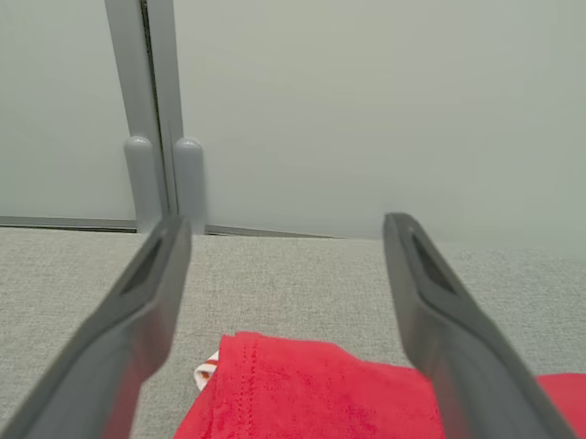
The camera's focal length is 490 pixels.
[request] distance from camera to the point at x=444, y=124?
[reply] 0.670 m.
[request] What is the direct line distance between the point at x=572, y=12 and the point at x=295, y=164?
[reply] It comes to 0.386 m.
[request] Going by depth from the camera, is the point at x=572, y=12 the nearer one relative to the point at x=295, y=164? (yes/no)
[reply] yes
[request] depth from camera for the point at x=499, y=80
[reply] The camera is 0.630 m from the point at x=499, y=80.
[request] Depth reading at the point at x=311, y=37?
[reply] I'd say 0.571 m.
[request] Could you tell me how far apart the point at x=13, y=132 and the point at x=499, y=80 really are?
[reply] Somewhere around 0.647 m.
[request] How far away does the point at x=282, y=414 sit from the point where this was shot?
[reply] I'd estimate 0.220 m.
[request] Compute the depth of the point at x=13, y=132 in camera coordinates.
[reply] Somewhere near 0.640 m.
